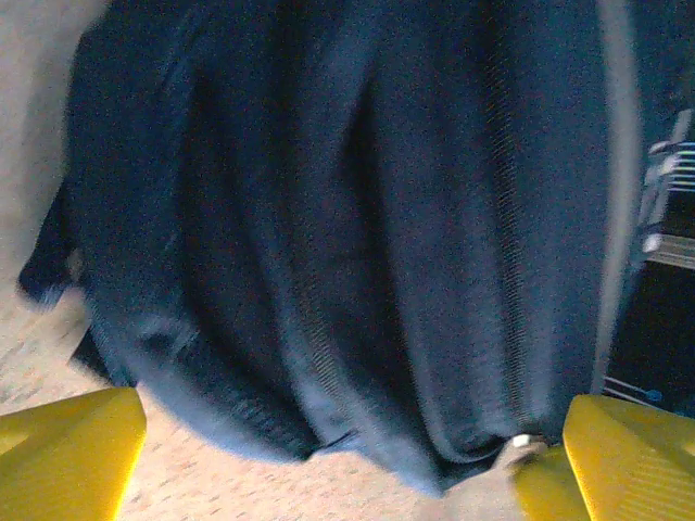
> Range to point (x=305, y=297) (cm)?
roughly 12.9 centimetres
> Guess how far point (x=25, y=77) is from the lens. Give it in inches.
roughly 4.5 inches
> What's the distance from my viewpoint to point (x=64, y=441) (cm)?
roughly 7.0 centimetres
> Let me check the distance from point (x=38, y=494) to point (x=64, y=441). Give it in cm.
roughly 0.8 centimetres
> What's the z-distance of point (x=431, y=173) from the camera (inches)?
roughly 4.6 inches
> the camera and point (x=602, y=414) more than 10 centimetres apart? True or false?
false
